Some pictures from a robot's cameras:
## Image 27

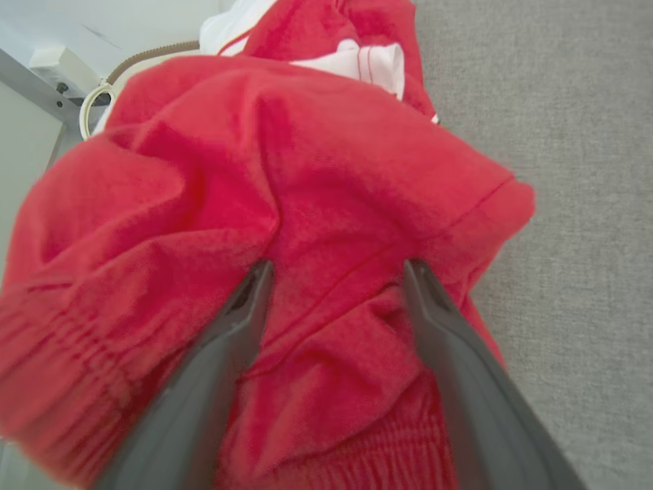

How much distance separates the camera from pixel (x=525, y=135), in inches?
4.5 inches

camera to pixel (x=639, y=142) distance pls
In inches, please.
4.1 inches

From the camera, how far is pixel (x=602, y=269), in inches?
3.7 inches

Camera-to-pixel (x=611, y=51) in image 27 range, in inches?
4.7 inches

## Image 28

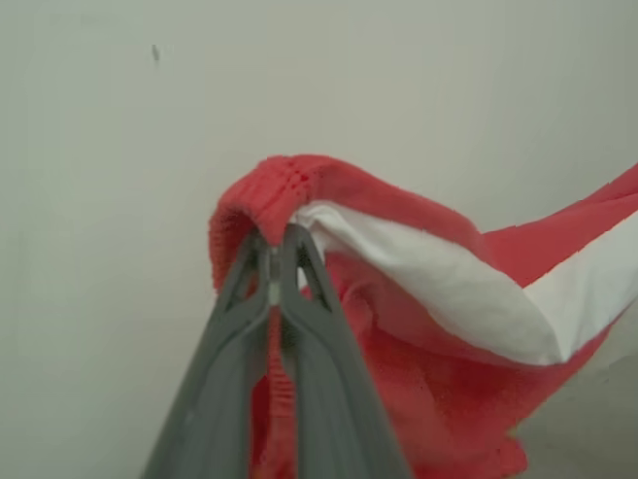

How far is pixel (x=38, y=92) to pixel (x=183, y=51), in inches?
3.3 inches

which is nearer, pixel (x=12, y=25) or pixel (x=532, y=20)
Pixel (x=12, y=25)

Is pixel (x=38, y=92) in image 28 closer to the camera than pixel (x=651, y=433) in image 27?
No

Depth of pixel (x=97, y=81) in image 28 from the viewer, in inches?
9.4 inches

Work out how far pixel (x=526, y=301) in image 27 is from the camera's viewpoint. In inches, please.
3.8 inches

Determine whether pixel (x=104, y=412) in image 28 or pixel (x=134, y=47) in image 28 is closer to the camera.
Pixel (x=134, y=47) in image 28

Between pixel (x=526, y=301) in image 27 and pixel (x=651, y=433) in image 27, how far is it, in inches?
1.8 inches

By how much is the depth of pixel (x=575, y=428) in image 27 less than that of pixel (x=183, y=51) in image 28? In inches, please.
6.9 inches

